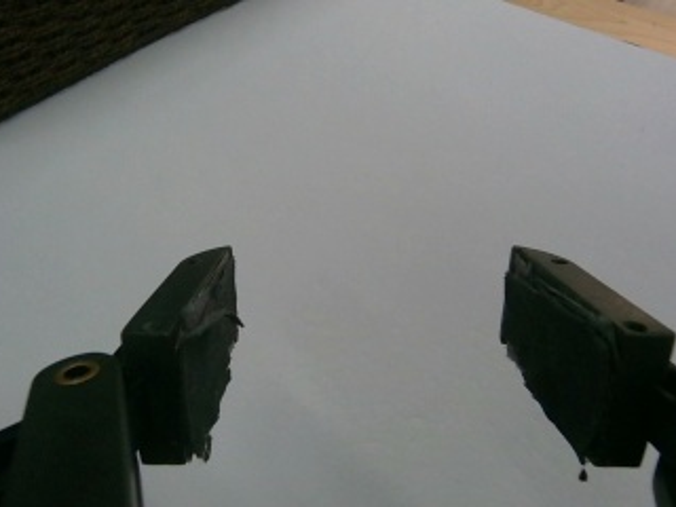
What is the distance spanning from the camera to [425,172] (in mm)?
283

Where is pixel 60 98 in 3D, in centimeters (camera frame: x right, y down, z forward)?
(-20.9, -11.7, 34.0)

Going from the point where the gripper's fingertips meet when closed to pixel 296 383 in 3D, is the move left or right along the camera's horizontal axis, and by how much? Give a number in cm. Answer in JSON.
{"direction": "left", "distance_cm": 2.6}

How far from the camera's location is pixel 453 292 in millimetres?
234

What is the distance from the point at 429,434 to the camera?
0.195 m

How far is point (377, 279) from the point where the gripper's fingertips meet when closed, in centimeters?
12.9

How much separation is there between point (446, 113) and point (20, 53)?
297mm

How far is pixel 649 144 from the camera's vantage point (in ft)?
0.950

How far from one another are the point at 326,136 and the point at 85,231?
15.9cm

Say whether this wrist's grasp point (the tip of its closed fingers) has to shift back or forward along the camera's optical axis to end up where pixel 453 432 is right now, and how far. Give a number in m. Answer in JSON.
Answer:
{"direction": "forward", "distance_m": 0.083}

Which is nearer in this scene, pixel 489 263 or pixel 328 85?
pixel 489 263

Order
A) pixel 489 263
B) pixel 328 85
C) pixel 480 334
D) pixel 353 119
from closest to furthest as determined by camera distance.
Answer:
pixel 480 334, pixel 489 263, pixel 353 119, pixel 328 85

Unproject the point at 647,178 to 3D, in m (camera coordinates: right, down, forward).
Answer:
(0.184, -0.045, 0.274)

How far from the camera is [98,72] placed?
0.357 m

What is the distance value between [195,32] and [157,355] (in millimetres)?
387

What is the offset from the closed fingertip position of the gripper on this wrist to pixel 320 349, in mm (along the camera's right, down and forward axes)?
(-16, 39, 106)

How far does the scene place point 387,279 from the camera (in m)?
0.240

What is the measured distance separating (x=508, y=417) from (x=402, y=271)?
8.5 cm

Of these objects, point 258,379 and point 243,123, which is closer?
point 258,379

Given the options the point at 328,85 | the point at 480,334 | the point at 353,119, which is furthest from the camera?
the point at 328,85

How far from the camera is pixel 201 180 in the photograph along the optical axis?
0.285m

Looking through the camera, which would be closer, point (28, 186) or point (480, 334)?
point (480, 334)

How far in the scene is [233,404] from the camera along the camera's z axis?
8.07 inches

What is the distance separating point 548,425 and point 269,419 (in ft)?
0.393

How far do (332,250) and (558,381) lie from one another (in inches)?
6.95

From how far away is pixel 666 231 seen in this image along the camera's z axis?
25.2 centimetres

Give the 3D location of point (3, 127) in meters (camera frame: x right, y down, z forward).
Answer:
(-0.240, -0.090, 0.323)
